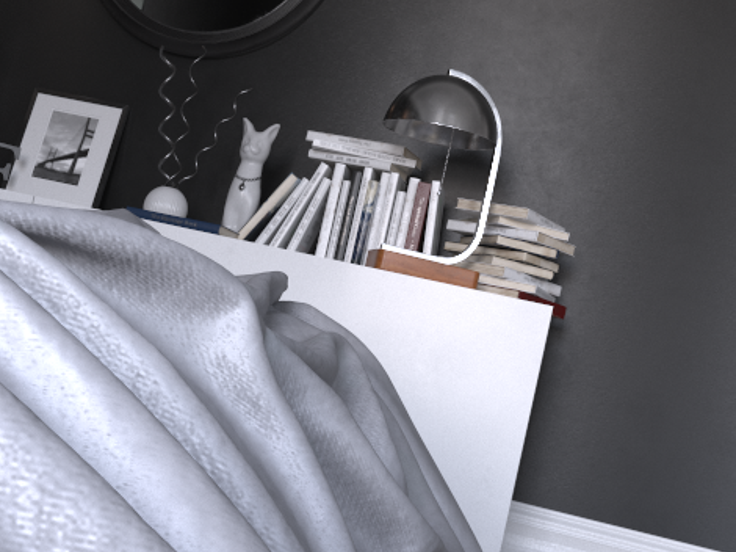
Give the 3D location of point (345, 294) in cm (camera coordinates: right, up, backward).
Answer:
(-6, -5, -375)

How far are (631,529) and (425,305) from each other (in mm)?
1066

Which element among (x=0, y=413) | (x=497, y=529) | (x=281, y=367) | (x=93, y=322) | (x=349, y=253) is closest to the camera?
(x=0, y=413)

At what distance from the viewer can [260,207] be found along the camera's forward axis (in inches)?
161

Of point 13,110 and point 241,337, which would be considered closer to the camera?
point 241,337

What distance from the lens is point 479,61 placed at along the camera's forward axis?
14.5 ft

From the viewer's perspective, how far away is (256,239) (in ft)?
13.8

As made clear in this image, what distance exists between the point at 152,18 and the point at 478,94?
130 centimetres

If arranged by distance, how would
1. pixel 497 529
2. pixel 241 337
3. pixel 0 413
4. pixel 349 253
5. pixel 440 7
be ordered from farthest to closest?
pixel 440 7 → pixel 349 253 → pixel 497 529 → pixel 241 337 → pixel 0 413

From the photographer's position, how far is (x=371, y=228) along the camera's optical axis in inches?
161

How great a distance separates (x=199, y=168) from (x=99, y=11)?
0.65 m

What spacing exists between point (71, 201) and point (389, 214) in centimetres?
109

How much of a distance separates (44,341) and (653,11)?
3.86 meters

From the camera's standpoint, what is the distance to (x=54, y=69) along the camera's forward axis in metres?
4.60

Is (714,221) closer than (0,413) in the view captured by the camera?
No

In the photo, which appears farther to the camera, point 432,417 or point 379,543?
point 432,417

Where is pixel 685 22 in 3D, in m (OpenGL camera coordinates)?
(0.96, 0.77, -4.36)

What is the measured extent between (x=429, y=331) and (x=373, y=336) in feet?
0.49

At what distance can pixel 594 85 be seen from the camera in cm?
438

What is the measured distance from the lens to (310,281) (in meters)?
3.76

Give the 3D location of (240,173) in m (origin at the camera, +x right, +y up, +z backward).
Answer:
(-0.38, 0.31, -4.15)

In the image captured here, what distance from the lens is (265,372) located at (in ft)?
4.24

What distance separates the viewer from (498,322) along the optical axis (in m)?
3.69
